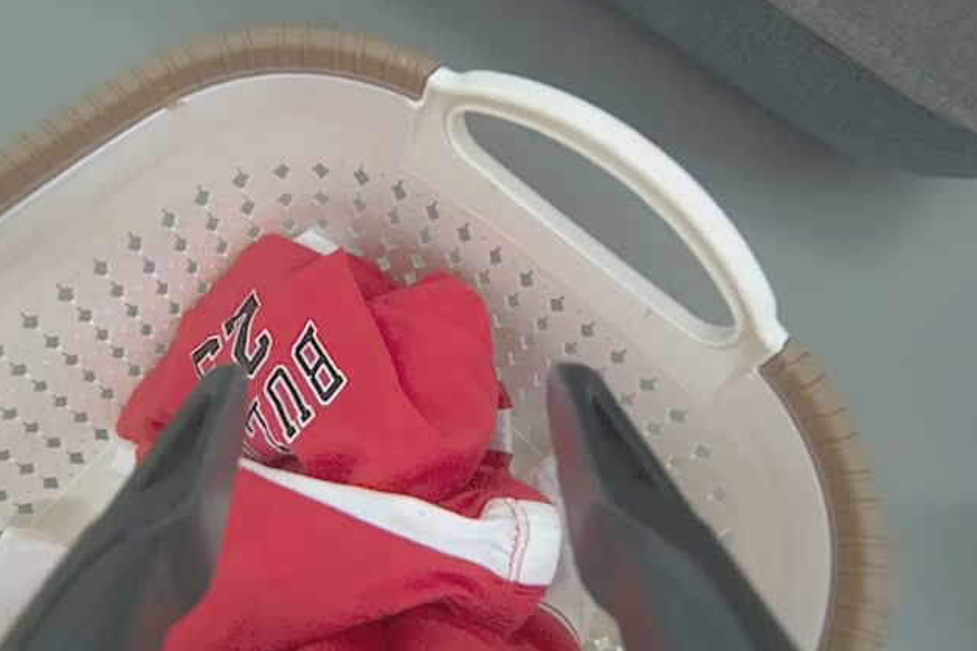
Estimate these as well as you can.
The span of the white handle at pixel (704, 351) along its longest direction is 11.2 cm.
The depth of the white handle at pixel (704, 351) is 19.6 cm.
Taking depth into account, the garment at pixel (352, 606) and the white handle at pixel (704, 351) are 11.1 cm apart.
